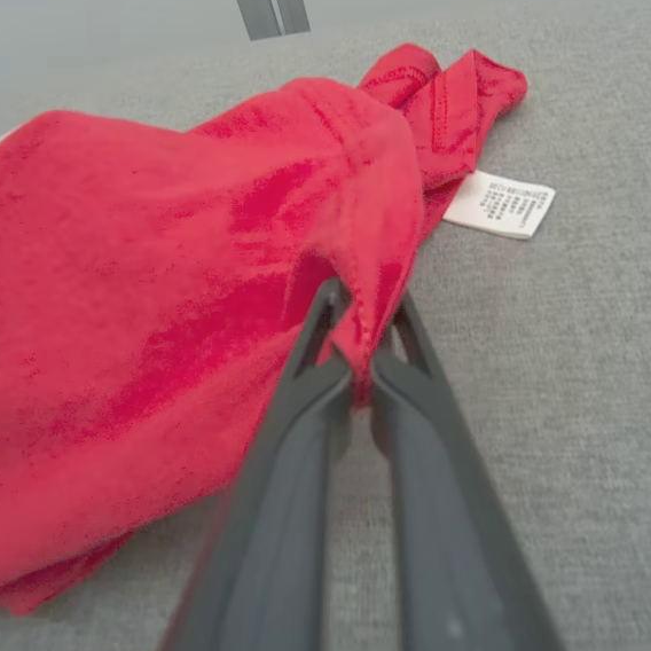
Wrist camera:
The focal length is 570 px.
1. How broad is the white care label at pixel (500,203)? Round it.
That'd be about 3 centimetres.
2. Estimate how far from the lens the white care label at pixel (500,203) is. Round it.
About 20 centimetres.
